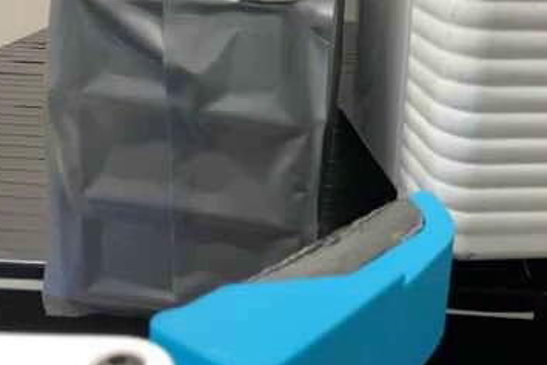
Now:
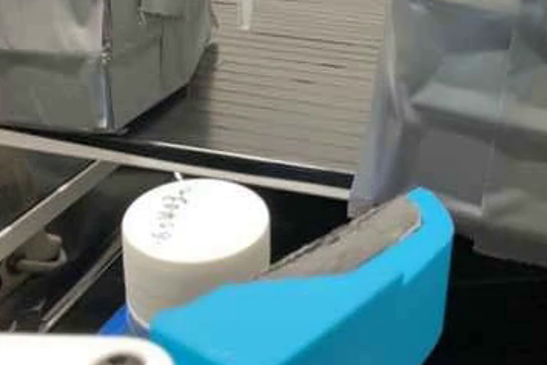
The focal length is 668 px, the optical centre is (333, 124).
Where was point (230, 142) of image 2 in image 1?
out of view
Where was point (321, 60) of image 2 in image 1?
hidden
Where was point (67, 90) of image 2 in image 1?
out of view
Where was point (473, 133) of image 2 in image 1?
[151, 221]
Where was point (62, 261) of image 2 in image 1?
out of view
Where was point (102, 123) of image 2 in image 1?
out of view
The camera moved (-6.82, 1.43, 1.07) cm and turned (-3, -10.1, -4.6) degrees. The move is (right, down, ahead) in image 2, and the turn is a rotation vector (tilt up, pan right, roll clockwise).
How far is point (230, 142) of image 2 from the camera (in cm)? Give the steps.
In image 1: out of view, so can't triangulate
Estimated depth ≈ 29.3 cm
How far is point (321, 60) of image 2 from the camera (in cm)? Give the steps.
In image 1: hidden, so can't triangulate
Estimated depth ≈ 40.6 cm
